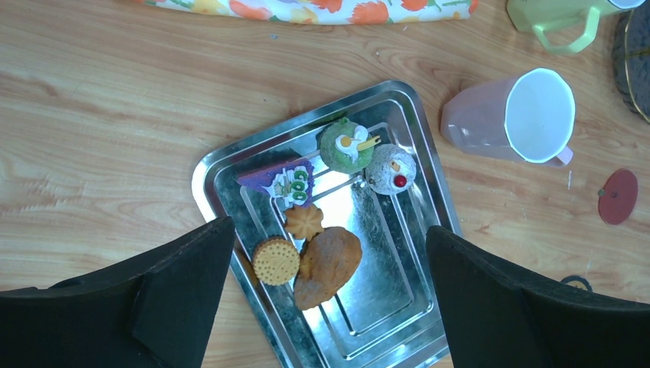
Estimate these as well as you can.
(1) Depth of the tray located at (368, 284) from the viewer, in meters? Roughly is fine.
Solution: 0.39 meters
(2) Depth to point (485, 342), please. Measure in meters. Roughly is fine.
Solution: 0.09 meters
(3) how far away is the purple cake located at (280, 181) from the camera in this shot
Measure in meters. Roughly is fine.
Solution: 0.31 meters
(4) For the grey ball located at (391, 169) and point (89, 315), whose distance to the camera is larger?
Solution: The grey ball located at (391, 169)
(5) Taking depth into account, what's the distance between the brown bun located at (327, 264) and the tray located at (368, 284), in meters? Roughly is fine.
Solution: 0.07 meters
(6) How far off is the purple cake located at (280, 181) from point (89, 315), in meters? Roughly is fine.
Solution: 0.25 meters
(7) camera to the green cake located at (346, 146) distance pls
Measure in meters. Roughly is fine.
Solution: 0.32 meters
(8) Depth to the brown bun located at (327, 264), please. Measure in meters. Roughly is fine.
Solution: 0.35 meters
